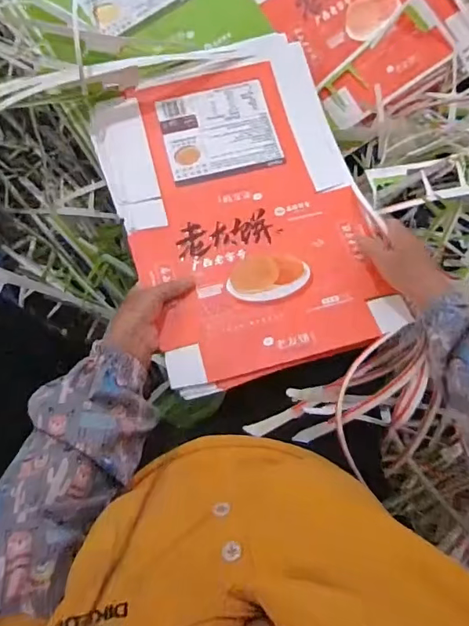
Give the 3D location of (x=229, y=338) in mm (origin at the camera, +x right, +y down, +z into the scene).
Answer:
(-6, 30, 559)

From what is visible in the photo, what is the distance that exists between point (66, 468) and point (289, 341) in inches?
10.70

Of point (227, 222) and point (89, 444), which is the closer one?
point (89, 444)

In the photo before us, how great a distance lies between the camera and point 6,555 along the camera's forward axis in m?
0.340

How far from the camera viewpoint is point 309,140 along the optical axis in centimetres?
68.9

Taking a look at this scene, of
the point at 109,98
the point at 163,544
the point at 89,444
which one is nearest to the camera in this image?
the point at 163,544

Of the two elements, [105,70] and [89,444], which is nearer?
[89,444]

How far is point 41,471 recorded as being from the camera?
1.372ft

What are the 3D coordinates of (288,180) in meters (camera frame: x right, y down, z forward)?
(0.074, -0.183, 0.662)

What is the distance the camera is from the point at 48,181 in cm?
80.6

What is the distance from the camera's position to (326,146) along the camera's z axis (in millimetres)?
682

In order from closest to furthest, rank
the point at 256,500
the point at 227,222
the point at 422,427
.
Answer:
the point at 256,500 → the point at 422,427 → the point at 227,222

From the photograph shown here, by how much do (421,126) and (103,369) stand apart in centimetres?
63.4

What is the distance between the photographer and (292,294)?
587mm

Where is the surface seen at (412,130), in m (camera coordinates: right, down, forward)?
(0.289, -0.295, 0.775)

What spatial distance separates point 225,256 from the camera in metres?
0.608

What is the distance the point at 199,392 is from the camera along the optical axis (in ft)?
1.763

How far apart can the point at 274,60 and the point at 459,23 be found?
0.330 metres

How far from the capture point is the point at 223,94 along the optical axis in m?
0.709

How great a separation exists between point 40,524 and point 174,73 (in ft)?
2.045

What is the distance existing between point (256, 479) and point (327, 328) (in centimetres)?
23.3

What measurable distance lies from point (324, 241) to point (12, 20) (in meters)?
0.570
